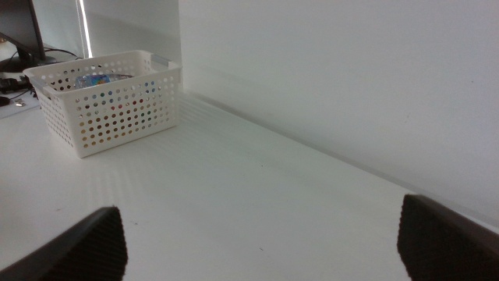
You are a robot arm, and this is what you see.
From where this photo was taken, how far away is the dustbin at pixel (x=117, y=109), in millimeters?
719
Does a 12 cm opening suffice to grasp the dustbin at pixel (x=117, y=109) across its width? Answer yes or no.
no
